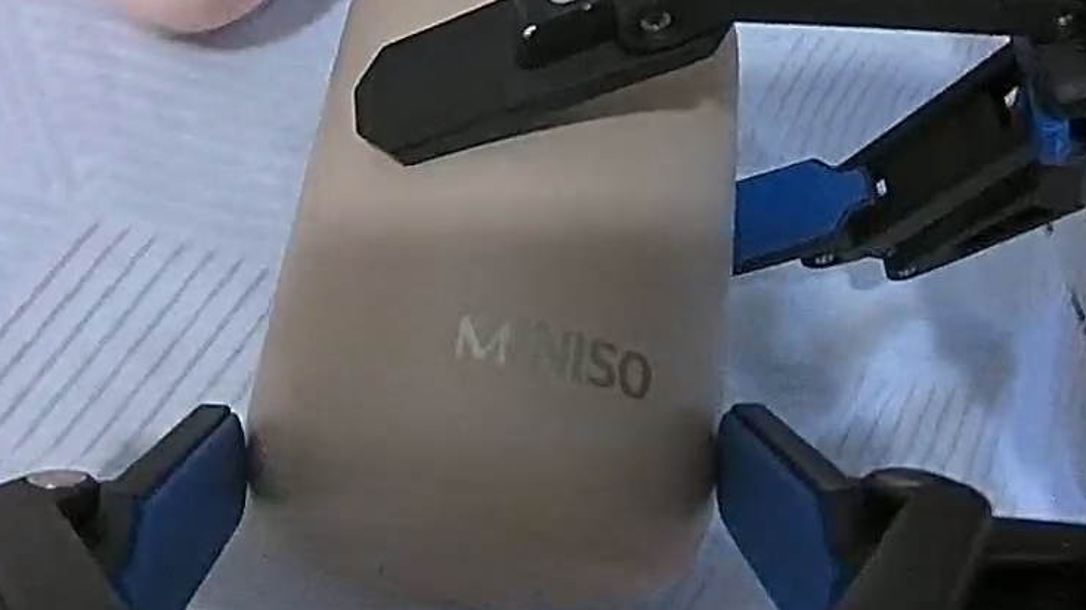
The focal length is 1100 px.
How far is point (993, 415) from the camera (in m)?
0.27
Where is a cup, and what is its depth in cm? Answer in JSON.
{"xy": [504, 275], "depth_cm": 14.3}
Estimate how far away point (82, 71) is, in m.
0.23
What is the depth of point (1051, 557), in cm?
8.4
